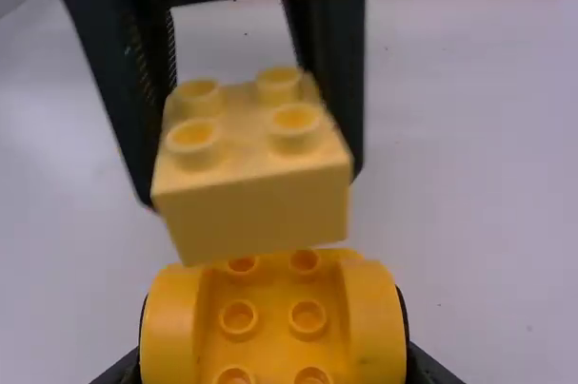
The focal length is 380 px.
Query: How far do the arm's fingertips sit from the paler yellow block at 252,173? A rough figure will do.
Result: Looks like 6cm.
